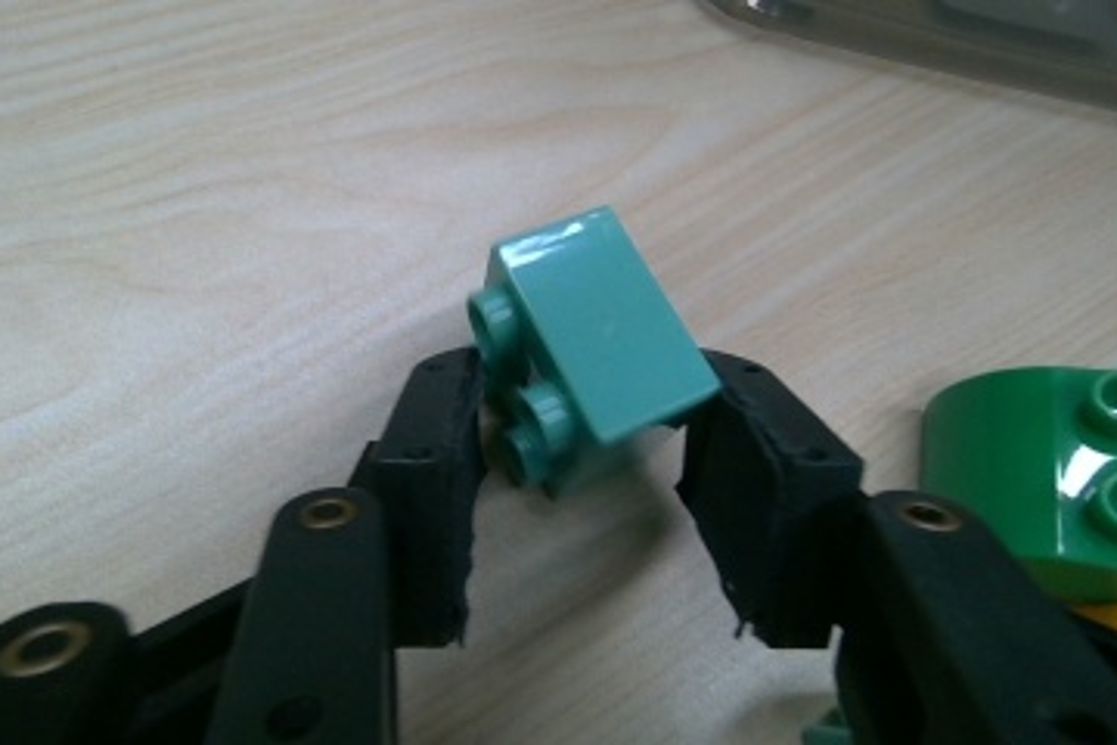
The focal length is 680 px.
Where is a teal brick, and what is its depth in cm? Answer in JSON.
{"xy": [600, 333], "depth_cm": 8.5}
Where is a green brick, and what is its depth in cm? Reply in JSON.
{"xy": [1096, 467], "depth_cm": 9.5}
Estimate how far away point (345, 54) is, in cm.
14.4
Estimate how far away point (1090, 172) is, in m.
0.164
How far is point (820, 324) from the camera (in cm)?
13.3
